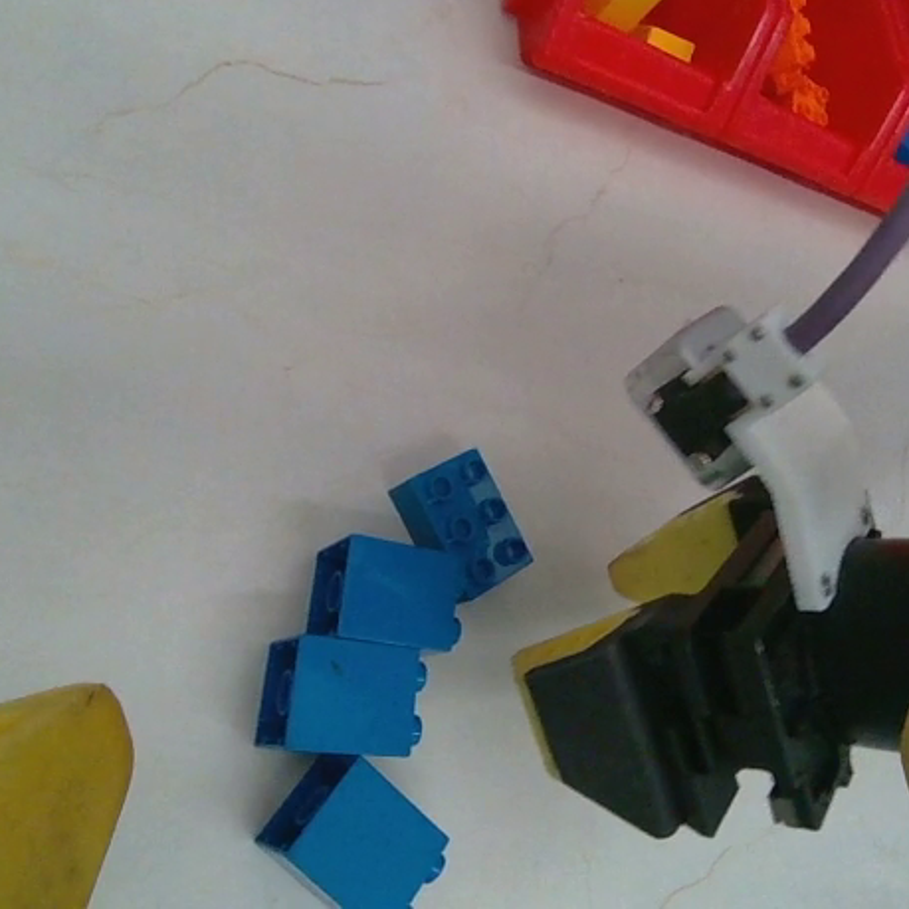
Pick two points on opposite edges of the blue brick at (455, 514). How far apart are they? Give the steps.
Physical size ≈ 4.6 cm
Edges: (431, 469), (494, 586)
Size in pixels = sqrt((494 - 431)^2 + (586 - 469)^2) = 133 px
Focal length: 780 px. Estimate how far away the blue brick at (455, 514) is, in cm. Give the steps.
Depth = focal length * physical size / size in pixels = 780 * 4.6 / 133 = 27.0 cm
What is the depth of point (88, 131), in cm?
26.6
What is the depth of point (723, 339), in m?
0.199
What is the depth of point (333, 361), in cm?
29.0
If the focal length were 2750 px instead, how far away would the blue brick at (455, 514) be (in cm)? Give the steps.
Depth = focal length * physical size / size in pixels = 2750 * 4.6 / 133 = 95.1 cm
